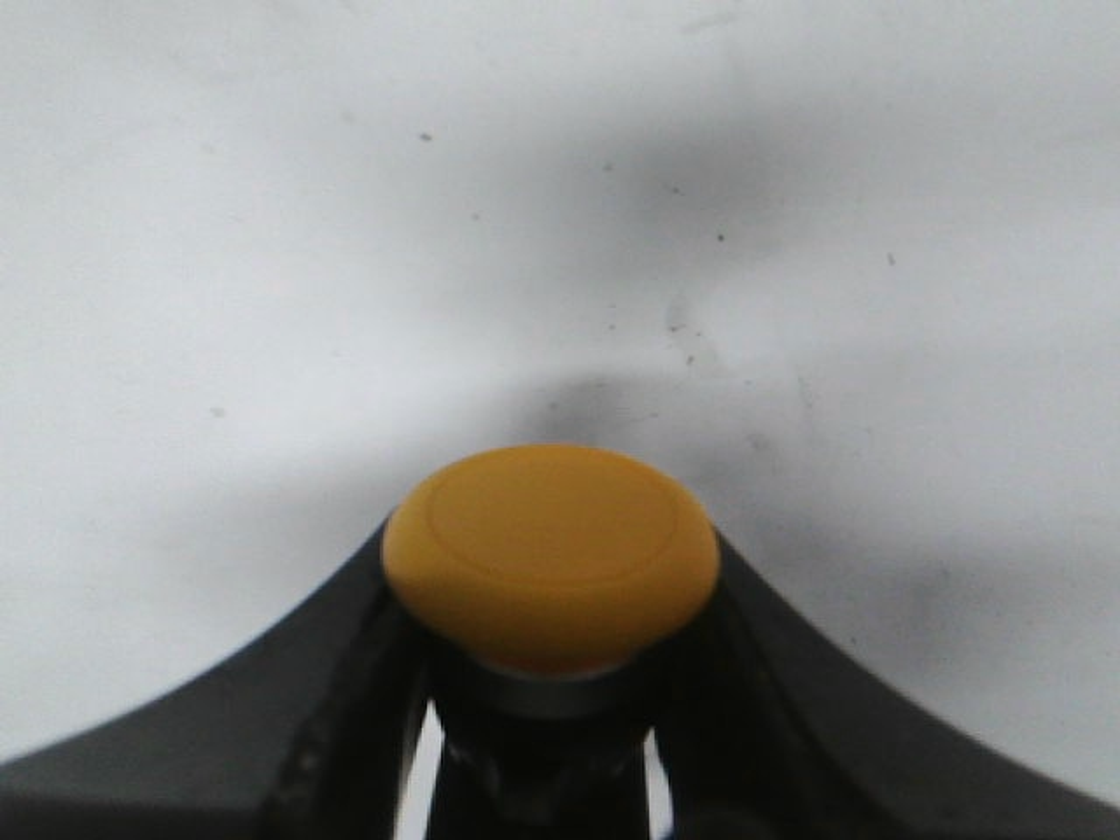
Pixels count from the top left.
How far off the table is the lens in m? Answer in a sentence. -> The camera is 0.156 m above the table.
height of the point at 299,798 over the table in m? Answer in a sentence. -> The point at 299,798 is 0.108 m above the table.
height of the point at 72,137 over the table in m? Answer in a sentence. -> Measured up from the table, the point at 72,137 is at 0.000 m.
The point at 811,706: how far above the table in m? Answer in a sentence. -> The point at 811,706 is 0.091 m above the table.
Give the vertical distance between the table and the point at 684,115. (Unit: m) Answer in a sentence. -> The point at 684,115 is 0.000 m above the table.
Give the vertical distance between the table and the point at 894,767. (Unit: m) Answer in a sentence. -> Relative to the table, the height of the point at 894,767 is 0.099 m.
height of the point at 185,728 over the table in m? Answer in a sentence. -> The point at 185,728 is 0.100 m above the table.
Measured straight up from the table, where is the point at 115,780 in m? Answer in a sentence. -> Measured up from the table, the point at 115,780 is at 0.107 m.
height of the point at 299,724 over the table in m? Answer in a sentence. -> The point at 299,724 is 0.100 m above the table.
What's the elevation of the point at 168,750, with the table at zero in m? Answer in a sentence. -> The point at 168,750 is 0.103 m above the table.
